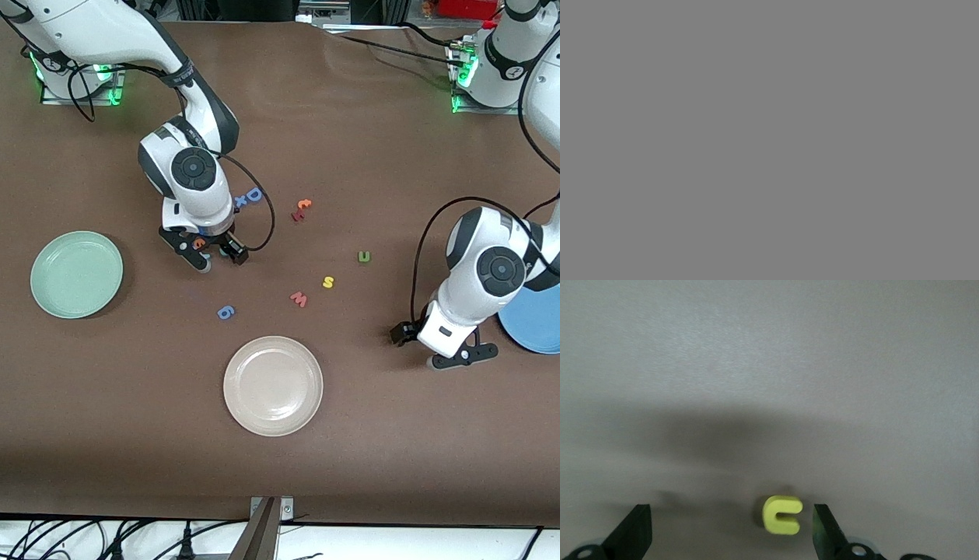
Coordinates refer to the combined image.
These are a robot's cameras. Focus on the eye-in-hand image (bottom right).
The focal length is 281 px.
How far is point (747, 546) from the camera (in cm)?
18.7
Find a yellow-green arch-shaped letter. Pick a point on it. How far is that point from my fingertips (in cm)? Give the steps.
Where the fingertips would meet: pixel (732, 510), depth ≈ 16.4 cm
Yellow-green arch-shaped letter: pixel (771, 516), depth ≈ 18.1 cm
Forward = object depth − fingertip depth = 18.1 − 16.4 = 1.7 cm
Right of the fingertips ≈ 2.4 cm
Down from the fingertips ≈ 1.0 cm
Straight-line distance = √(forward² + right² + down²) = √(1.7² + 2.4² + 1.0²) = 3.1 cm
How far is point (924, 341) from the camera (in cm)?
19.1
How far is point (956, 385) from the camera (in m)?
0.195
